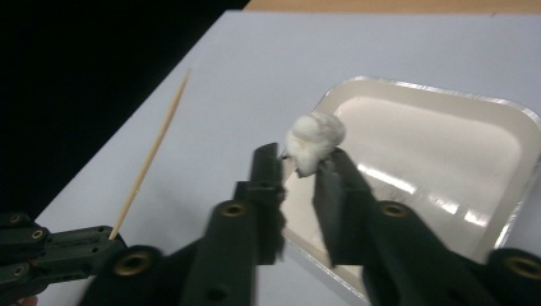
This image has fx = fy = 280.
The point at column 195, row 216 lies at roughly 27.0 cm from the camera.
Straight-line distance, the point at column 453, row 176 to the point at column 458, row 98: 5.6 cm.
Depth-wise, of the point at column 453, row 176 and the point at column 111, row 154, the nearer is the point at column 453, row 176.
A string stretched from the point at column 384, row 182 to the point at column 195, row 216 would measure 17.4 cm.
